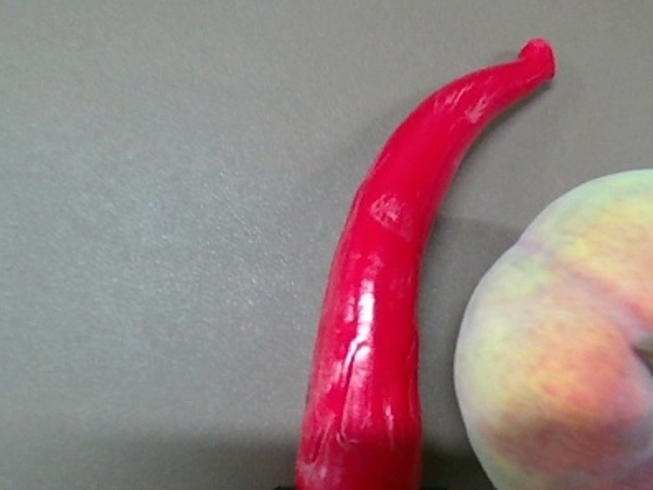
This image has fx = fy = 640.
- How far into the scene is the chili at pixel <370, 360>, counting from the camera?
- 5.6 inches
- Out of point <299, 381> and point <373, 388>, which is closer in?
- point <373, 388>
- Find the distance between the chili at pixel <370, 360> and point <197, 47>.
- 3.9 inches
- What distance separates point <195, 375> from point <30, 386>?
- 1.6 inches
- Range to point <197, 47>?
- 7.2 inches
